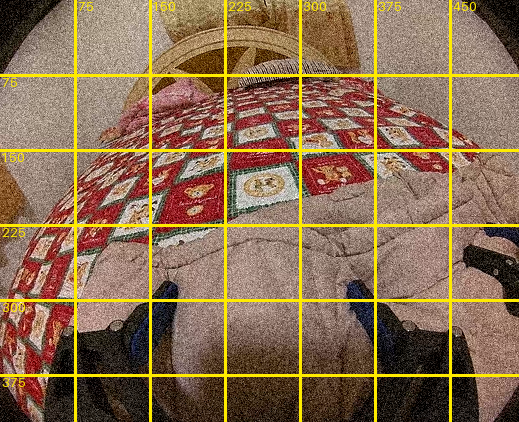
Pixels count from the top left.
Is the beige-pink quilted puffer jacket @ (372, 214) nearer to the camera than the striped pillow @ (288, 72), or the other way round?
Pretty sure it's the beige-pink quilted puffer jacket.
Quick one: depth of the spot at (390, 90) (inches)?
Looks like 50.0 inches.
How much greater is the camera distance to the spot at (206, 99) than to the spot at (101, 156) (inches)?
The spot at (206, 99) is farther by 10.1 inches.
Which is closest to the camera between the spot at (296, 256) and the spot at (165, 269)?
Pretty sure it's the spot at (296, 256).
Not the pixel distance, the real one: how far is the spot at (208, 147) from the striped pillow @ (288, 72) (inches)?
My estimate is 36.3 inches.
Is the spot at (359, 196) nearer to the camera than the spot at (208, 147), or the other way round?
The spot at (359, 196) is closest.
